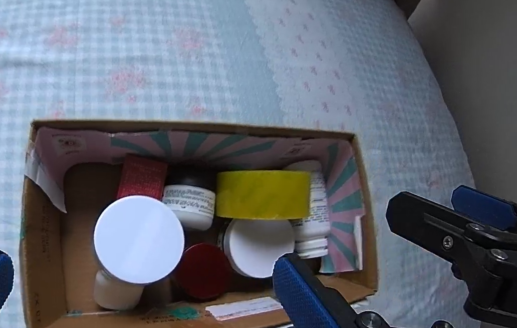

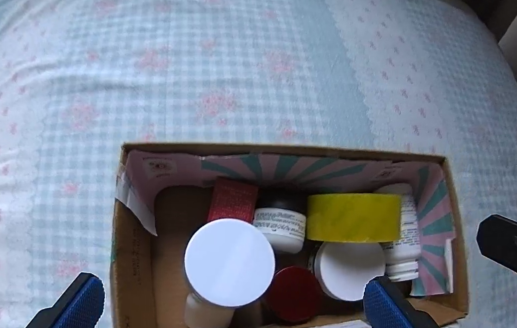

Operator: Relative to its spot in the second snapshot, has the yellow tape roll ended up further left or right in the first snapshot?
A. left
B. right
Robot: A.
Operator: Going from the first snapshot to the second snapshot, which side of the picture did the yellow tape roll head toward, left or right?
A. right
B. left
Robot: A.
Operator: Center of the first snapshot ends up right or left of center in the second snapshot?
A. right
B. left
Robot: A.
